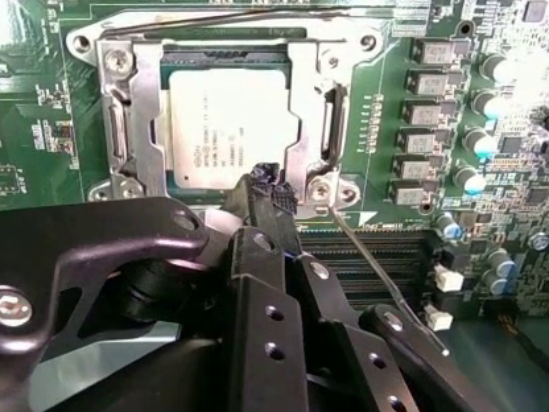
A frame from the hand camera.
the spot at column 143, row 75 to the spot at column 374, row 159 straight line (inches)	4
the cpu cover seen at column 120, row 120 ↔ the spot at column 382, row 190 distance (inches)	4
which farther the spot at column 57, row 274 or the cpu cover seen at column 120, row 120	cpu cover seen at column 120, row 120
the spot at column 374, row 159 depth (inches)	8
